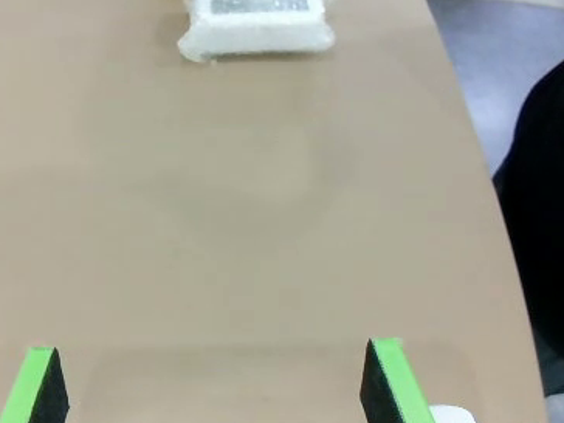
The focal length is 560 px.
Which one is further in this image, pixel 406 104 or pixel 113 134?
pixel 406 104

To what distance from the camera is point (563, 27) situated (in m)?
2.225

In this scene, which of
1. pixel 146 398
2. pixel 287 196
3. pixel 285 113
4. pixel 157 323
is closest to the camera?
pixel 146 398

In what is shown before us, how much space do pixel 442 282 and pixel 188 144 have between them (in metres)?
0.284

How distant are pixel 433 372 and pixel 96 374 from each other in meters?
0.288

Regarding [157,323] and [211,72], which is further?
[211,72]

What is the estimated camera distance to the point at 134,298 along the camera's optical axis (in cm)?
47.6

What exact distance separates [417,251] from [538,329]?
0.271 m

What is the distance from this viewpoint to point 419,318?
49.8cm

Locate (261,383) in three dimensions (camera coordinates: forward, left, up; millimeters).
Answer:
(453, 15, -142)

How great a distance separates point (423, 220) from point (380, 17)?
0.293 m

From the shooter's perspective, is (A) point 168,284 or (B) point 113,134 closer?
(A) point 168,284

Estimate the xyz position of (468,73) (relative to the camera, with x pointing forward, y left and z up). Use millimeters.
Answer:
(1951, -691, 494)

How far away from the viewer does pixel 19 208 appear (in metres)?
0.503

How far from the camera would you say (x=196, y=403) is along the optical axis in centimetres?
43.8

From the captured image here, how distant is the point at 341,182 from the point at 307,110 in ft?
0.307

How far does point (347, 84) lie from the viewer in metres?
0.626

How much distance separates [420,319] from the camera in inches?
19.58

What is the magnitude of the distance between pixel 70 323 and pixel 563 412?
146.9 centimetres

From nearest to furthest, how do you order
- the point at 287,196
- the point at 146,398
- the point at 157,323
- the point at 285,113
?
the point at 146,398 < the point at 157,323 < the point at 287,196 < the point at 285,113

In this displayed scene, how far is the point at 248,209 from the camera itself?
0.532 m

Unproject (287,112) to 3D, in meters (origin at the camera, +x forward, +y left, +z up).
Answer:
(0.596, -0.007, 0.105)

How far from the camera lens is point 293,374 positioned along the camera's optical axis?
0.460 metres
